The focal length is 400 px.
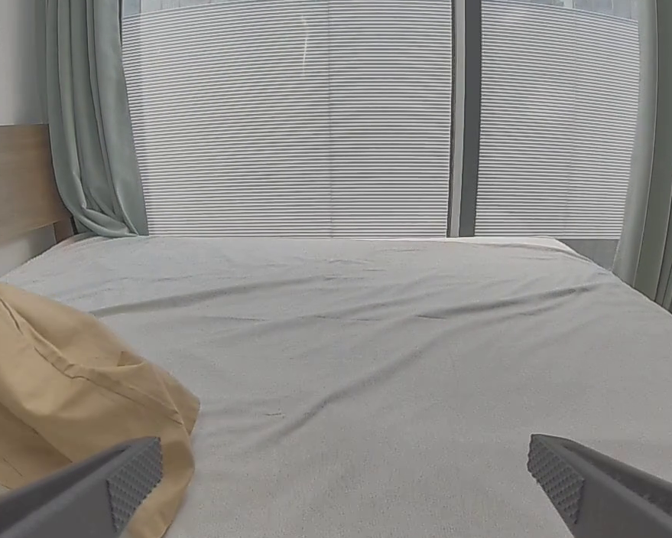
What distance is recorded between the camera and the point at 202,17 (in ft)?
4.483

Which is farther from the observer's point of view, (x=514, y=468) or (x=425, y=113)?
(x=425, y=113)

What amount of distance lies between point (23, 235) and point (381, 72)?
5.048 ft

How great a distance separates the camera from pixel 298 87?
4.791ft

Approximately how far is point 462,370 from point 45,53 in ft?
5.806

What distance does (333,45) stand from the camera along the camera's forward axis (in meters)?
1.406

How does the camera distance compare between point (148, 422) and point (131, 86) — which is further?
point (131, 86)

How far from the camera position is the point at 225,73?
1442mm

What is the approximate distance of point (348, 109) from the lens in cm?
148.5

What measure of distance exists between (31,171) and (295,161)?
103.6 cm

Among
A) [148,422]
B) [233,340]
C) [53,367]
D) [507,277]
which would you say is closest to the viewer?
[53,367]

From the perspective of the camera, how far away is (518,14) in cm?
123.2

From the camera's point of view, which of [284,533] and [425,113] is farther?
[425,113]

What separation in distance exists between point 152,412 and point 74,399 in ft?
0.294

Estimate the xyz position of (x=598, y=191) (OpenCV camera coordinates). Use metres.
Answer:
(1.082, -0.304, 1.413)

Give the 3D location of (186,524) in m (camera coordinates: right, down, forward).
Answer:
(-0.162, 0.279, 0.376)

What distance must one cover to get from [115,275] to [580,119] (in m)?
1.748

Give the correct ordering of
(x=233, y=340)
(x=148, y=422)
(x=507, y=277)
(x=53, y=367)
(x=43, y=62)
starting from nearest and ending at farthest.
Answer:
1. (x=53, y=367)
2. (x=148, y=422)
3. (x=233, y=340)
4. (x=507, y=277)
5. (x=43, y=62)

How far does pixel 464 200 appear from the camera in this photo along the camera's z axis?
1.449 m

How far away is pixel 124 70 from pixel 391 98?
1.072 meters

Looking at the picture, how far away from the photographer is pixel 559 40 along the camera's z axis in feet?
4.101

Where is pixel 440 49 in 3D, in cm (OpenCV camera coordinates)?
(41.5, -86.6, 139.9)

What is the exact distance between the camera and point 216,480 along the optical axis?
1.442ft
